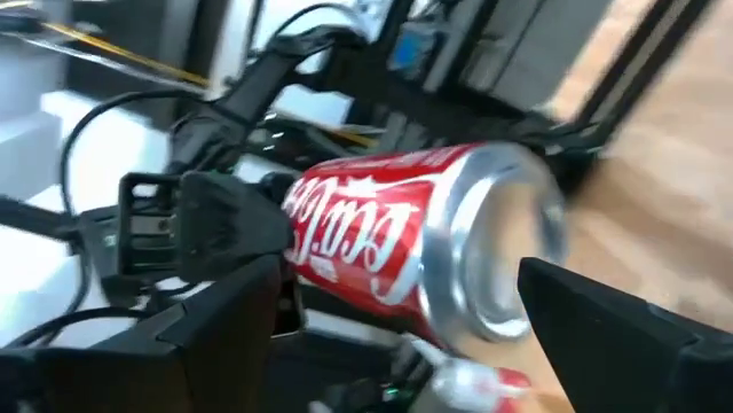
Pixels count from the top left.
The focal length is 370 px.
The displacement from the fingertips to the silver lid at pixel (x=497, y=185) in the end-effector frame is 0.9 inches right, 1.0 inches up and 0.1 inches forward.
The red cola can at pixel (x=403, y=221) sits 0.6 inches from the gripper's fingertips.
